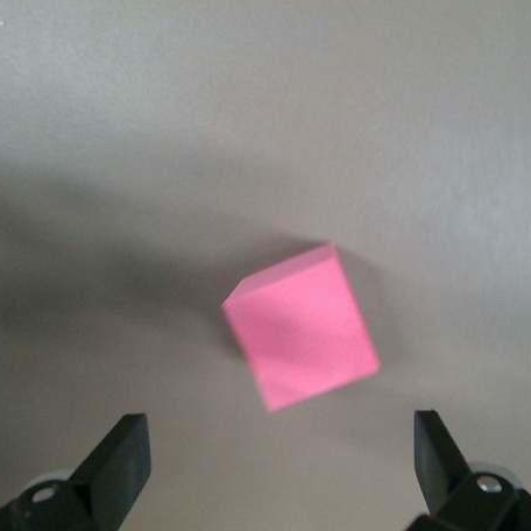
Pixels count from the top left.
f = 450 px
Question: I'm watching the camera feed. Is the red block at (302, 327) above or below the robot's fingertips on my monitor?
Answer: above

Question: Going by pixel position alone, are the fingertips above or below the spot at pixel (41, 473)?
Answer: above

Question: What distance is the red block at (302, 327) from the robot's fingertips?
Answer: approx 59 millimetres

